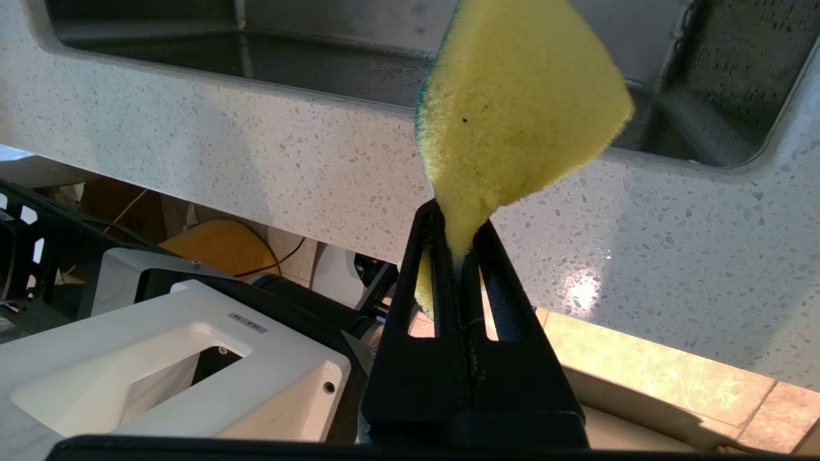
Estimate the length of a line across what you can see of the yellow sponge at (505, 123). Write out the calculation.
Physical size ≈ 4.4 cm
Edges: (443, 42), (551, 182)
Size in pixels = sqrt((551 - 443)^2 + (182 - 42)^2) = 177 px
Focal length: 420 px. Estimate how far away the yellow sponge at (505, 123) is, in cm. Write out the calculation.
Distance from the camera = focal length * physical size / size in pixels = 420 * 4.4 / 177 = 10.4 cm
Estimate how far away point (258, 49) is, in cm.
42.2
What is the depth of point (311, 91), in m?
0.28
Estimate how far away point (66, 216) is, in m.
0.47
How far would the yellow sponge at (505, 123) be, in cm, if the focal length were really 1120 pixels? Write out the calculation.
Distance from the camera = focal length * physical size / size in pixels = 1120 * 4.4 / 177 = 27.8 cm
